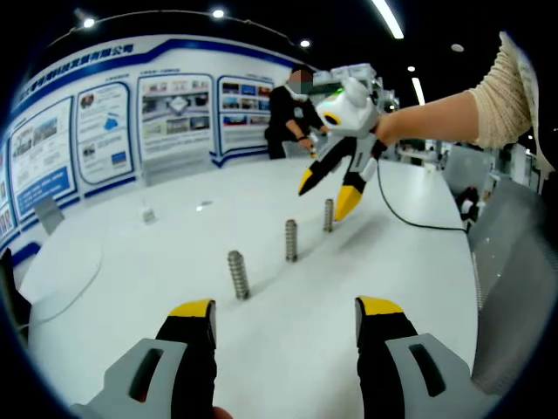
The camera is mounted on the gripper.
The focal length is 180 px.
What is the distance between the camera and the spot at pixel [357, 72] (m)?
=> 1.763
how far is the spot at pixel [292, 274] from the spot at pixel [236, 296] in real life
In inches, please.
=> 2.9
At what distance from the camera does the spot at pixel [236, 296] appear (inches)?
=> 7.1
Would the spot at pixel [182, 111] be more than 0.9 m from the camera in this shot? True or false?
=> True
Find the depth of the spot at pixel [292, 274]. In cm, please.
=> 21.7
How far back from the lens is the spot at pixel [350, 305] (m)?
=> 0.164
